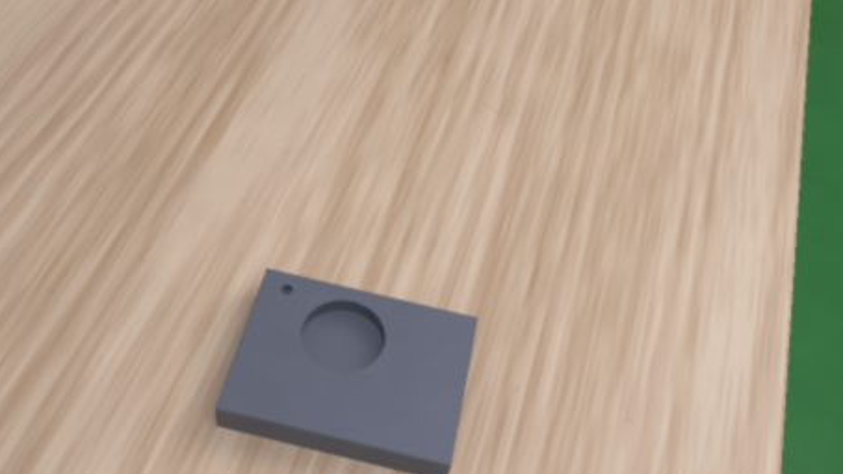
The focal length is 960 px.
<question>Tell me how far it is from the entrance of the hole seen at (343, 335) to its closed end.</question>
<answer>Approximately 0.7 centimeters</answer>
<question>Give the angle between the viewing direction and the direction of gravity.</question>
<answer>Approximately 39 degrees</answer>
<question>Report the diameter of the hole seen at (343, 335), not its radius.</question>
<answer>Approximately 3.3 centimeters</answer>
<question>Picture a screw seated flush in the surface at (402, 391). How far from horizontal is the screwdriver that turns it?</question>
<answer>Approximately 90 degrees</answer>
